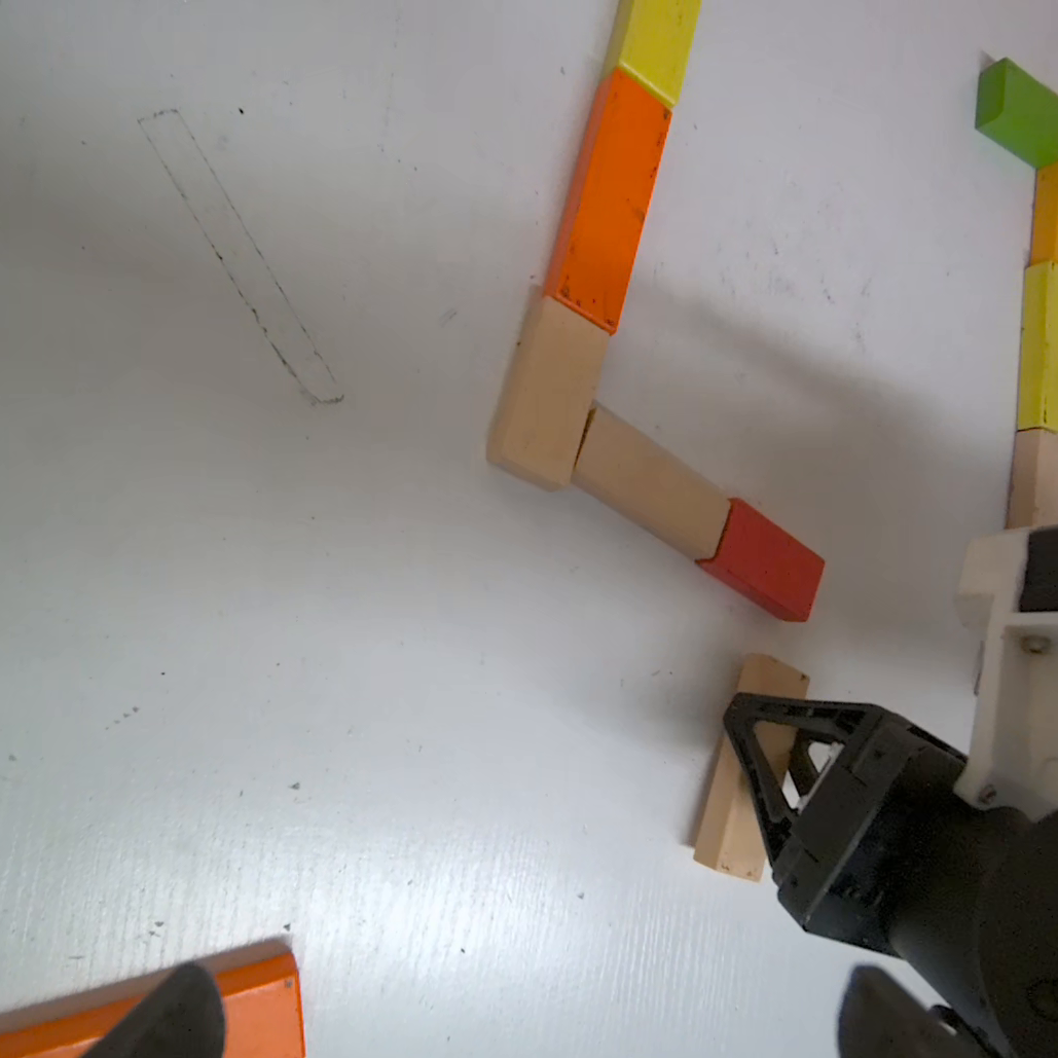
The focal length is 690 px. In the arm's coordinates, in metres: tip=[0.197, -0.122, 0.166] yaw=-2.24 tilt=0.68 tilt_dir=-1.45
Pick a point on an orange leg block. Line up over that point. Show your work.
Orange leg block: at (621, 150)
Where the gripper would land: (303, 774)
Error right in the picture ~ 0.113 m
Error up in the picture ~ 0.213 m
Picture right, in the arm's axes = (cos(yaw), sin(yaw)) = (cos(-2.24), sin(-2.24)) = (-0.620, -0.784)
Picture up, in the arm's axes = (-sin(yaw), cos(yaw)) = (0.784, -0.620)
Move = error right * picture right + error up * picture up = 0.113 * (-0.620, -0.784) + 0.213 * (0.784, -0.620) = (0.097, -0.221) m
Target = tip + move = (0.197, -0.122) + (0.097, -0.221) = (0.294, -0.343) m
Length of the move = sqrt(0.097**2 + (-0.221)**2) = 0.241 m
Lined up before the move (within 0.02 m)? 0.241 >= 0.02, so no
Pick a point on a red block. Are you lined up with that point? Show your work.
Red block: at (758, 561)
Where the gripper would land: (303, 774)
Error right in the picture ~ 0.185 m
Error up in the picture ~ 0.070 m
Picture right, in the arm's axes = (cos(yaw), sin(yaw)) = (cos(-2.24), sin(-2.24)) = (-0.620, -0.784)
Picture up, in the arm's axes = (-sin(yaw), cos(yaw)) = (0.784, -0.620)
Move = error right * picture right + error up * picture up = 0.185 * (-0.620, -0.784) + 0.070 * (0.784, -0.620) = (-0.060, -0.188) m
Target = tip + move = (0.197, -0.122) + (-0.060, -0.188) = (0.137, -0.310) m
Length of the move = sqrt((-0.060)**2 + (-0.188)**2) = 0.197 m
Lined up (within 0.02 m)? 0.197 >= 0.02, so no
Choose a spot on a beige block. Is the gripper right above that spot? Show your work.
Beige block: at (559, 352)
Where the gripper would land: (303, 774)
Error right in the picture ~ 0.087 m
Error up in the picture ~ 0.139 m
Picture right, in the arm's axes = (cos(yaw), sin(yaw)) = (cos(-2.24), sin(-2.24)) = (-0.620, -0.784)
Picture up, in the arm's axes = (-sin(yaw), cos(yaw)) = (0.784, -0.620)
Move = error right * picture right + error up * picture up = 0.087 * (-0.620, -0.784) + 0.139 * (0.784, -0.620) = (0.055, -0.154) m
Target = tip + move = (0.197, -0.122) + (0.055, -0.154) = (0.252, -0.276) m
Length of the move = sqrt(0.055**2 + (-0.154)**2) = 0.164 m
Lined up (within 0.02 m)? 0.164 >= 0.02, so no
